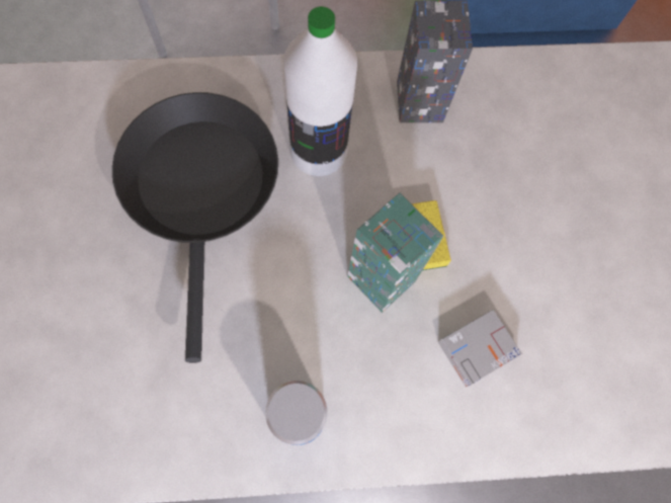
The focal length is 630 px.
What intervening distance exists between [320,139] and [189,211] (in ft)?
0.76

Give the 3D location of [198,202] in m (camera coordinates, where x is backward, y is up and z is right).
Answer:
(-0.930, 0.072, -0.203)

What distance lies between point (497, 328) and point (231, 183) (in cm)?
44.0

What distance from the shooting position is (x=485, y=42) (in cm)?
209.3

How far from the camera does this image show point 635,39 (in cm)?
211.6

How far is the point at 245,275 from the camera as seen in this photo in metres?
0.90

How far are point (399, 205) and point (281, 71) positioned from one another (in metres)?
0.41

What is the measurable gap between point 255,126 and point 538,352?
52.8cm

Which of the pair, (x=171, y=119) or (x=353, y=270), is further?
(x=171, y=119)

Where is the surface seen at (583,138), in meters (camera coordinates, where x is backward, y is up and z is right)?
(-0.990, 0.179, 0.392)

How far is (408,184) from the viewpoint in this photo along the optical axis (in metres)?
0.95

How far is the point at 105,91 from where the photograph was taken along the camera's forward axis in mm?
985

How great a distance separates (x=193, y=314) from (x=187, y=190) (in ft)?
0.69

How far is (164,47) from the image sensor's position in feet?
6.57

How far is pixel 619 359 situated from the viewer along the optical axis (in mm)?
885

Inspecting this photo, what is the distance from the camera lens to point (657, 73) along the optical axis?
40.61 inches

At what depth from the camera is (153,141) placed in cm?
95.6

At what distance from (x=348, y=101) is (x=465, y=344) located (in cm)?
36.0

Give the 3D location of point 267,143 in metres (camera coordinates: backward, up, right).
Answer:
(-0.931, 0.161, -0.101)
